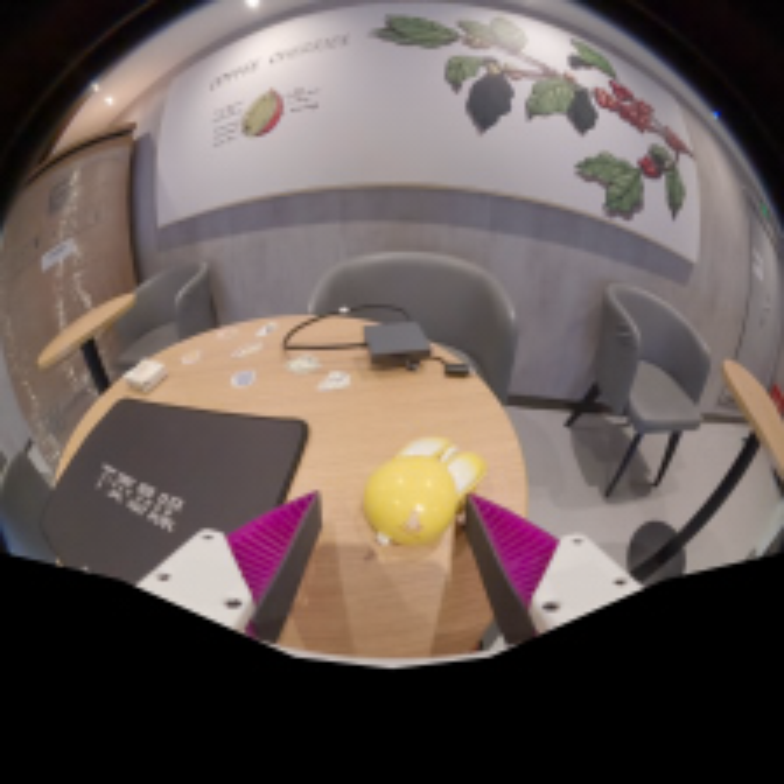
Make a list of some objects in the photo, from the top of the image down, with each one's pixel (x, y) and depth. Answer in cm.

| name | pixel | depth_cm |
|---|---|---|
| gray chair | [460, 306] | 105.9 |
| gray chair | [173, 306] | 145.5 |
| black hub with cable | [407, 344] | 35.0 |
| small sticker | [302, 365] | 36.6 |
| small white box | [145, 376] | 31.4 |
| small sticker | [334, 379] | 34.2 |
| yellow bunny toy | [411, 502] | 16.9 |

